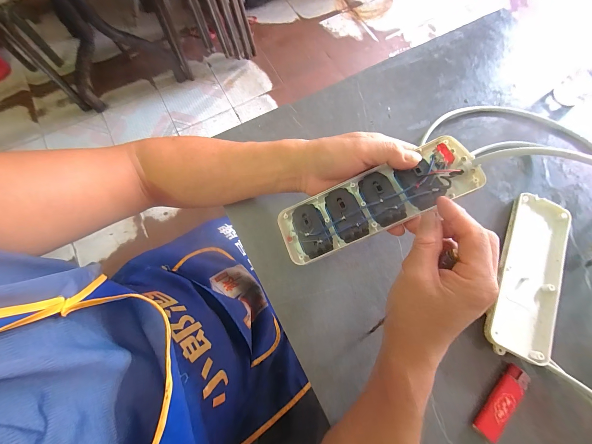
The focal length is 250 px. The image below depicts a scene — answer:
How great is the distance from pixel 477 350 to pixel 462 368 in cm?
2.9

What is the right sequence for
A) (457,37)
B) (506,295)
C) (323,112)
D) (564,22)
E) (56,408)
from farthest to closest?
1. (564,22)
2. (457,37)
3. (323,112)
4. (506,295)
5. (56,408)

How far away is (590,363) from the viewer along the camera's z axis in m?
0.292

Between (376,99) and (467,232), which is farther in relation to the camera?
(376,99)

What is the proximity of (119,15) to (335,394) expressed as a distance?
2.061 m

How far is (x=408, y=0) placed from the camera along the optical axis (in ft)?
4.810

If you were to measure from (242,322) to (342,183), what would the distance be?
318 mm

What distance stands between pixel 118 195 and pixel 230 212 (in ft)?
0.409

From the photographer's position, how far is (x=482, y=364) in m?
0.297

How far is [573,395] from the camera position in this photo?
0.938ft

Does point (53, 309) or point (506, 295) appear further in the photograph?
point (506, 295)

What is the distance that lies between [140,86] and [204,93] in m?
0.344

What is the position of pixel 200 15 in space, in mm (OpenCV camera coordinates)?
(-390, -841, 1019)

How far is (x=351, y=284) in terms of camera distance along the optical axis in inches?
12.41

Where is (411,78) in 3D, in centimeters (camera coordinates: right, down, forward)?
(18.7, -23.2, 40.6)

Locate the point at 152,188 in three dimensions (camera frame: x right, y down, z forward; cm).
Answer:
(-17.4, -4.0, 30.3)

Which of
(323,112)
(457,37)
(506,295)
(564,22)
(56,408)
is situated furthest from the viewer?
(564,22)

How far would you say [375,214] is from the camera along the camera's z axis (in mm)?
251

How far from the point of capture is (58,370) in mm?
190

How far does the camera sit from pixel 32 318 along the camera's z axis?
19.0cm

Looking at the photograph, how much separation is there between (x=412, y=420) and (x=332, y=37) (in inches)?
65.75

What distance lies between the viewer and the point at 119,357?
22.7 cm
